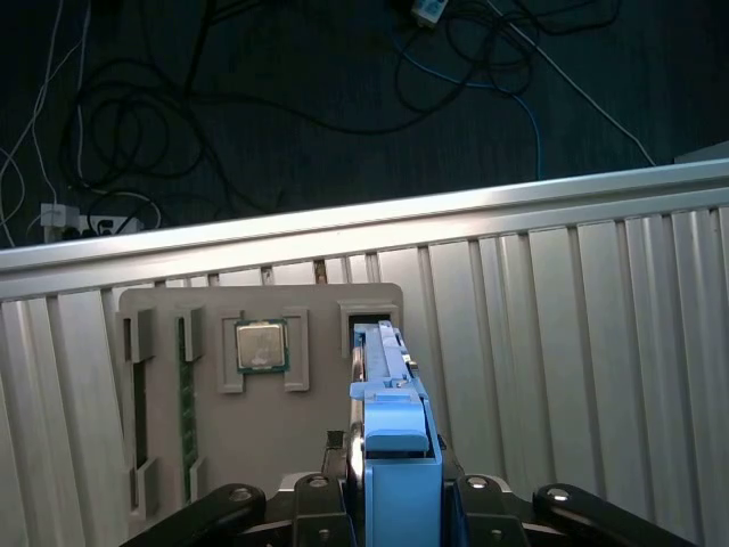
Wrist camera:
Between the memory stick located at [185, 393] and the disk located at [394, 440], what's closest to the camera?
The disk, by the look of it.
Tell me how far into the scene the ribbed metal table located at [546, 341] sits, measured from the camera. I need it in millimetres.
Somewhere near 354 mm.
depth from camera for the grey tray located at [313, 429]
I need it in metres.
The depth is 0.334 m.
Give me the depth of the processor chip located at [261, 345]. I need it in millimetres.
Close to 321 mm.
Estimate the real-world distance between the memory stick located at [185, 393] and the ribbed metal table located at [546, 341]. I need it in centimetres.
~27.4 cm
